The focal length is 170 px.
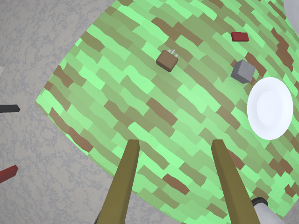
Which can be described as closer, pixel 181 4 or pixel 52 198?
pixel 181 4

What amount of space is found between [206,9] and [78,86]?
43.3 centimetres

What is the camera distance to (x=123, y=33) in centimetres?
43.6

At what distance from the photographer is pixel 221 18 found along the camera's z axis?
423 mm

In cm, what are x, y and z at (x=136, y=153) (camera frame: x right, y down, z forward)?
(-1.1, 3.5, 14.2)

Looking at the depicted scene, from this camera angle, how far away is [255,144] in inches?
17.01

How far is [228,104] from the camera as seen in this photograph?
0.432 meters

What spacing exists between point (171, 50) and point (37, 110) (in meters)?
1.413

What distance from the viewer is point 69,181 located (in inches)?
53.05

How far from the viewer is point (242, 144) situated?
0.434 meters

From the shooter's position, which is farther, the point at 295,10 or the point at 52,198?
the point at 52,198

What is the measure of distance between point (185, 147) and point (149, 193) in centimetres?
17.1

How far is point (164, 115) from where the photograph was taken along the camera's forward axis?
0.440m

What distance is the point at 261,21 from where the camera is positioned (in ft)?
1.365

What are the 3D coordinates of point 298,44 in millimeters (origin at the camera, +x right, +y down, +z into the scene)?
(530, -245, 411)

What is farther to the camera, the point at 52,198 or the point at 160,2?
the point at 52,198

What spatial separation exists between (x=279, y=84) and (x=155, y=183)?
18.63 inches
